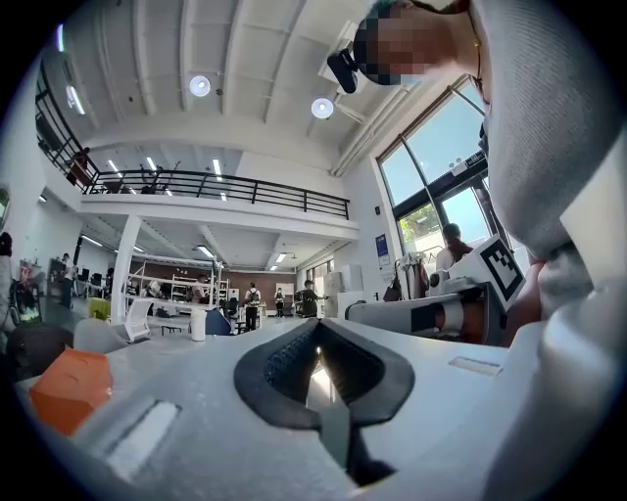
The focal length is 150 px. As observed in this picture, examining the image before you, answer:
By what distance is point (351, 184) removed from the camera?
13.973 ft

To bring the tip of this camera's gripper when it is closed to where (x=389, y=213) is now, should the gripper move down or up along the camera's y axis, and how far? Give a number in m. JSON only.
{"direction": "up", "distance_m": 0.770}

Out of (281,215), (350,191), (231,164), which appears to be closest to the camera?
(281,215)

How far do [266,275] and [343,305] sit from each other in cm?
378.9

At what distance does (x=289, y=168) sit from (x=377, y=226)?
9.591 ft

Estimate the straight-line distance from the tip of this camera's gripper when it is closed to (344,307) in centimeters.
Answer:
365.1

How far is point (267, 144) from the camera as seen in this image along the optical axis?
3749 millimetres

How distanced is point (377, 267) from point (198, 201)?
13.116ft

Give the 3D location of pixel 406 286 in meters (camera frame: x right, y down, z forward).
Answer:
(1.771, 0.789, 2.598)

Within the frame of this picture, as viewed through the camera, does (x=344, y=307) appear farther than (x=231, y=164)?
No

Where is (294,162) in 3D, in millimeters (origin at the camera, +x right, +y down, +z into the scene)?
(-651, -2540, 4133)

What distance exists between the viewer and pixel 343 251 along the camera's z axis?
4435 mm

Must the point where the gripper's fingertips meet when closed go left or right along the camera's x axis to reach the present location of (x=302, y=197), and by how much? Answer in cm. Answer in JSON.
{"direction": "left", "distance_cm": 36.1}

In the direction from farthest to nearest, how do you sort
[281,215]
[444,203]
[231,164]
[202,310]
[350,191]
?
[231,164] > [350,191] > [281,215] > [444,203] > [202,310]

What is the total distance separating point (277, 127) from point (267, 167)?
67.57 inches

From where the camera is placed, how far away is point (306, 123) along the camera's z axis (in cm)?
391.2

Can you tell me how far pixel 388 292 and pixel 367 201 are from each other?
223.7cm

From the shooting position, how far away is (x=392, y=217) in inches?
119.08

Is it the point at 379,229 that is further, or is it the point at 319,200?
the point at 319,200

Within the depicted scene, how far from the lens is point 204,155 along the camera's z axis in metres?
4.291

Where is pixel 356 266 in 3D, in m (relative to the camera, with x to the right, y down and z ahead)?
(1.019, 0.518, 3.654)

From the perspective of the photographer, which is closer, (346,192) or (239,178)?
(239,178)

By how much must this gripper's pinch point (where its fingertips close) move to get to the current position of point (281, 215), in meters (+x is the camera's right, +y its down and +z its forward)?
(-0.732, -0.702, 2.948)

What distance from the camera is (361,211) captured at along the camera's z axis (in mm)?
3736

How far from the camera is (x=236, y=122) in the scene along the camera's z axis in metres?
3.431

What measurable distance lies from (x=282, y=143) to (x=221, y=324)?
4796 mm

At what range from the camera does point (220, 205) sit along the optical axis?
2589 millimetres
